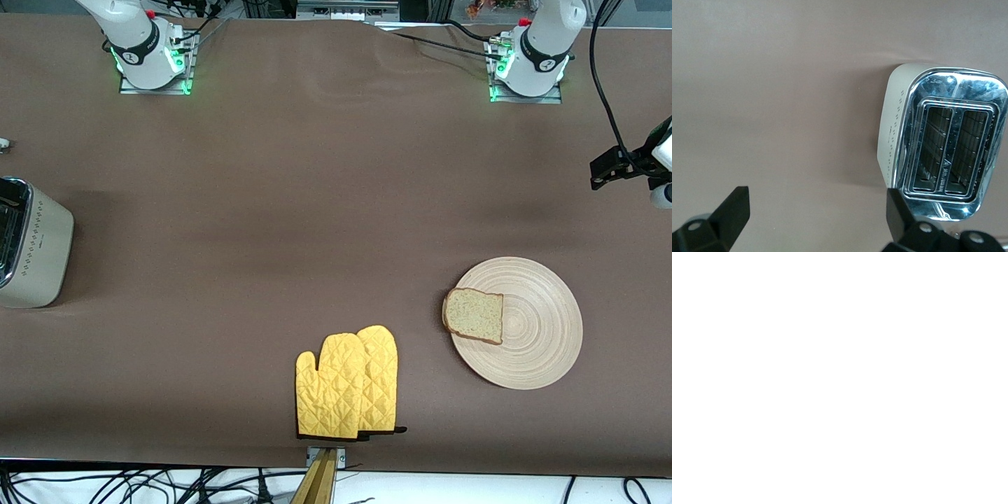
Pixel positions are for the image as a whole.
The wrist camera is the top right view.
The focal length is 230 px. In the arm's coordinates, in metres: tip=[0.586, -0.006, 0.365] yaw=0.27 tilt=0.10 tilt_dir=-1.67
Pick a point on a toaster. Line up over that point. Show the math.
Toaster: at (945, 143)
Where the gripper would land: (834, 100)
Gap right in the image: about 0.175 m
Gap up in the image: about -0.036 m
Image right, in the arm's axes = (cos(yaw), sin(yaw)) = (cos(0.27), sin(0.27)) = (0.964, 0.267)
Image up, in the arm's axes = (-sin(yaw), cos(yaw)) = (-0.267, 0.964)
Move = gap right * image right + gap up * image up = 0.175 * (0.964, 0.267) + (-0.036) * (-0.267, 0.964) = (0.178, 0.012) m
Goal = tip + move = (0.586, -0.006) + (0.178, 0.012) = (0.764, 0.006) m
Length of the move = sqrt(0.178^2 + 0.012^2) = 0.178 m
Lined up before moving (within 0.02 m)? 0.178 >= 0.02, so no
